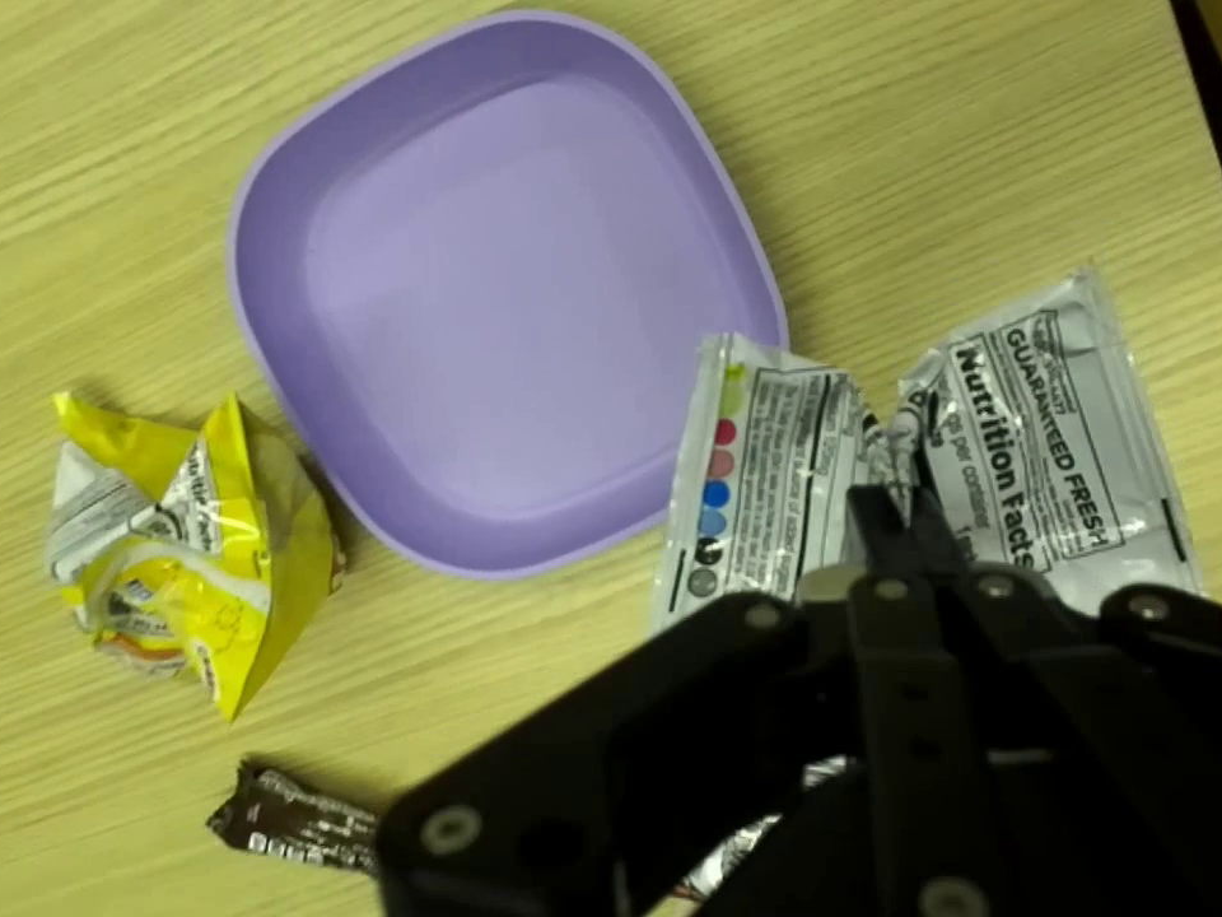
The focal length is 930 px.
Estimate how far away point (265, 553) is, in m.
0.308
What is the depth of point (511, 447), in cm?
37.2
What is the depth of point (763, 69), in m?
0.334
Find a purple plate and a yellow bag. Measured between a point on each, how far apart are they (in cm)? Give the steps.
Purple plate: pixel (495, 252), depth ~ 35.4 cm
Yellow bag: pixel (196, 571), depth ~ 32.6 cm
Difference across the image ~ 15.3 cm
Depth difference = 35.4 - 32.6 = 2.8 cm
Straight-line distance = sqrt(difference across the image**2 + depth difference**2) = sqrt(15.3**2 + 2.8**2) = 15.6 cm
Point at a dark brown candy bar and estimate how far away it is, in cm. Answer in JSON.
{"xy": [287, 823], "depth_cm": 39.9}
